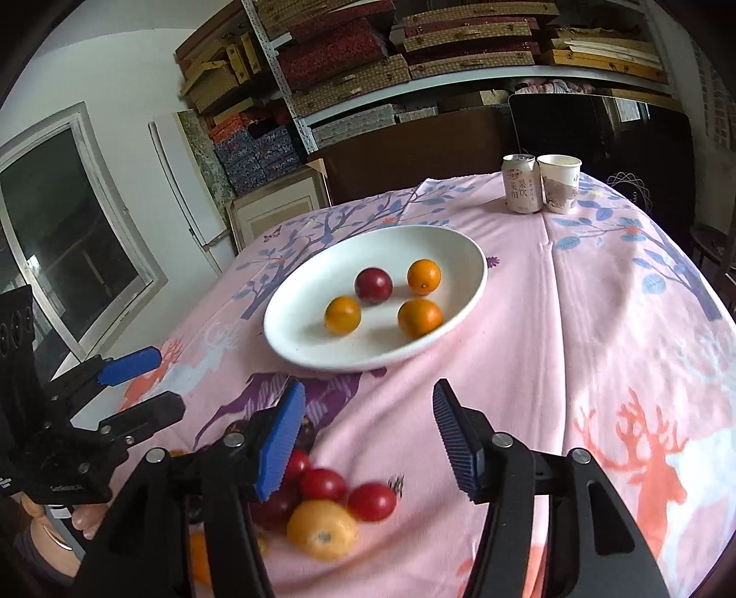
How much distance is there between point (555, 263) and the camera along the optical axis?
0.276 metres

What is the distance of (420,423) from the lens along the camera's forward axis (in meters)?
0.200

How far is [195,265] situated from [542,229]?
5.075ft

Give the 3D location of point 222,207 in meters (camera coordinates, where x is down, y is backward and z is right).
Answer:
(-0.637, -1.448, -0.884)

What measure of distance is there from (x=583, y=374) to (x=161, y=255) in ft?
5.188

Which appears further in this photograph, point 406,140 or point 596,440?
point 406,140

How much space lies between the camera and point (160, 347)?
0.432 m

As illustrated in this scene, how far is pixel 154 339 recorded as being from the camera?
1060 mm

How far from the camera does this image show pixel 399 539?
134 mm

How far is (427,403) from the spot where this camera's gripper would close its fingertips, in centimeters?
9.9

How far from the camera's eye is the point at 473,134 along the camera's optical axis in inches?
36.66

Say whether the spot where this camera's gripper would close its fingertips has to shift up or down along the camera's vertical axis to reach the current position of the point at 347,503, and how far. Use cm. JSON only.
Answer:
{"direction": "down", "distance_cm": 9.0}

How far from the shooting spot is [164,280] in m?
1.166

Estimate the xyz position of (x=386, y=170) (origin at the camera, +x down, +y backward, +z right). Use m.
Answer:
(-0.633, -1.142, 0.072)

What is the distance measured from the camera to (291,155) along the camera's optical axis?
50.37 inches

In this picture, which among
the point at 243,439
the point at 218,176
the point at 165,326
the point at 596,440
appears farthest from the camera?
the point at 218,176

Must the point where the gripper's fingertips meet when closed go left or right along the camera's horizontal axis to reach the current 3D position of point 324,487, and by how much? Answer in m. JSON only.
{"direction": "left", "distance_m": 0.032}

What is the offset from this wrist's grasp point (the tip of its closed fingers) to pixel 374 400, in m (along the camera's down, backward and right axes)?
(0.037, -0.101, 0.003)

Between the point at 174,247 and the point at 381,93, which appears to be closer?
the point at 381,93

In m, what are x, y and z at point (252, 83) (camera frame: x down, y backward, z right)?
(-1.254, -1.061, -0.641)

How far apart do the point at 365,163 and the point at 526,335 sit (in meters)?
1.169

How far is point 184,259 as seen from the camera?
1249mm

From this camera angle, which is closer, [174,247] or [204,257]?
[174,247]

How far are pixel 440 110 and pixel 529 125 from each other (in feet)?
1.402

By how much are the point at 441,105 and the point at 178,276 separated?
5.024 ft

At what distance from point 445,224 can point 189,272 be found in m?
1.378

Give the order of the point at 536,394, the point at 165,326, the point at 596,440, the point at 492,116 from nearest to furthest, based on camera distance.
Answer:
the point at 596,440 < the point at 536,394 < the point at 492,116 < the point at 165,326
